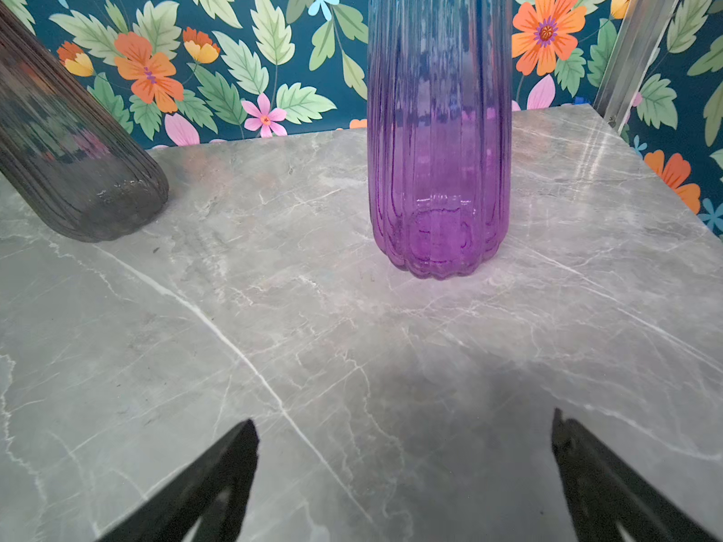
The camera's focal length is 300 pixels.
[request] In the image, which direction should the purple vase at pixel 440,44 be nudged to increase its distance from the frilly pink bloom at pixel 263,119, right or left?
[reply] right
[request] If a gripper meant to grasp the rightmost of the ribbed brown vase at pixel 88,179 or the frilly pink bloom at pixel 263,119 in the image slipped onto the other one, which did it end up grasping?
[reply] the ribbed brown vase
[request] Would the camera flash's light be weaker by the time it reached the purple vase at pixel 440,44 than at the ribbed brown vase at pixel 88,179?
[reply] no
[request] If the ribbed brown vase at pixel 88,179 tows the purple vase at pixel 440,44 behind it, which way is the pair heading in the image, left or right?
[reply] left
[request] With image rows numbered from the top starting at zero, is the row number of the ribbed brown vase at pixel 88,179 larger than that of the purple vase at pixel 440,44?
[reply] yes
